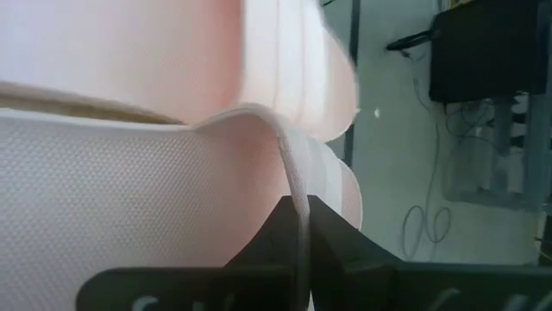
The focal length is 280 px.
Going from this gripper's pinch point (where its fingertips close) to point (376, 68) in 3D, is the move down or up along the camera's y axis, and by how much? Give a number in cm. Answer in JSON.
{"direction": "up", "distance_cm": 52.4}

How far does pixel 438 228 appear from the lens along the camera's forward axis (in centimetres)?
206.6

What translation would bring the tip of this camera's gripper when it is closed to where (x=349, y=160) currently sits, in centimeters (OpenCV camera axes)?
(39.5, -0.4, 139.2)

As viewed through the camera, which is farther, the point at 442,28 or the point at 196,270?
the point at 442,28

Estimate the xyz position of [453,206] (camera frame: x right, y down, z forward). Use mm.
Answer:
(1397, 384, 2161)

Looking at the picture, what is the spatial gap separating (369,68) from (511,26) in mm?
807

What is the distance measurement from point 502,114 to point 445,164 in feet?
1.710

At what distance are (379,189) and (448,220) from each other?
91.3 cm

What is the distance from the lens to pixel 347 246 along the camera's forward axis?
0.218ft

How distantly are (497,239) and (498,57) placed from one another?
1.950m

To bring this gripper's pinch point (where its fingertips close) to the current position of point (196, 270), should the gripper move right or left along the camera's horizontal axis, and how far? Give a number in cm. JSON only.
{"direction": "left", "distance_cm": 2.0}

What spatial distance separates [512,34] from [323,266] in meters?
2.072

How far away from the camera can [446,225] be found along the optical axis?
2.125 metres

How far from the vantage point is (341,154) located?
1.465m

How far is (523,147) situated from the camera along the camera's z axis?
76.08 inches

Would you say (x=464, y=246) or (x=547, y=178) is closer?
(x=547, y=178)

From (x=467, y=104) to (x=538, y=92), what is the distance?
22.38 inches

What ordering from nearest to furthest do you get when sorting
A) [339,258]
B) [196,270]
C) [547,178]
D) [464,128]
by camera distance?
[196,270]
[339,258]
[547,178]
[464,128]

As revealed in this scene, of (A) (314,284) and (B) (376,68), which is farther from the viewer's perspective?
(B) (376,68)

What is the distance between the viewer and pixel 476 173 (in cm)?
219.7

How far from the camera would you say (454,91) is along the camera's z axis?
1786 mm

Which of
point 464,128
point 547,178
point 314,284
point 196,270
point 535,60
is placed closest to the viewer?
point 196,270

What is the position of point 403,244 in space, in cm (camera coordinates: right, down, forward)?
(85.2, 57.0, 183.4)

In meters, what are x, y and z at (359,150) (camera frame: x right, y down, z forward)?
(0.468, -0.038, 1.540)

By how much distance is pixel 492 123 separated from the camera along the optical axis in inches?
82.23

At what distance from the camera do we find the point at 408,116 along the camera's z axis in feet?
5.819

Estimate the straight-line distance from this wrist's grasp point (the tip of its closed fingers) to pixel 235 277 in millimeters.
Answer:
76
